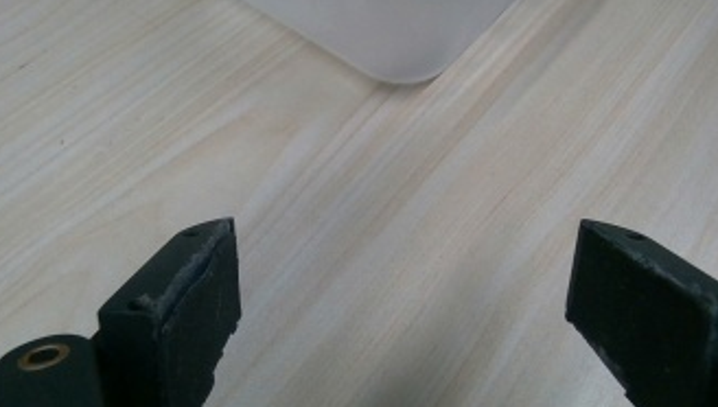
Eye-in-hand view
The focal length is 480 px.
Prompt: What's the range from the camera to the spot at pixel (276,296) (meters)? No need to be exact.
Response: 0.14 meters

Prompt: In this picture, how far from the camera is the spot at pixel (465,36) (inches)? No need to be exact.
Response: 7 inches

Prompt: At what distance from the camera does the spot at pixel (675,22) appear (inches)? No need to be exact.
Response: 8 inches

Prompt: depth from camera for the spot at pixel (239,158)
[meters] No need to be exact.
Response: 0.17 meters

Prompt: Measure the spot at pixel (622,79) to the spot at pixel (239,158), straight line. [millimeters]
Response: 150 millimeters

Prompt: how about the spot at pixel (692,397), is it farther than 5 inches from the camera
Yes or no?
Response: No

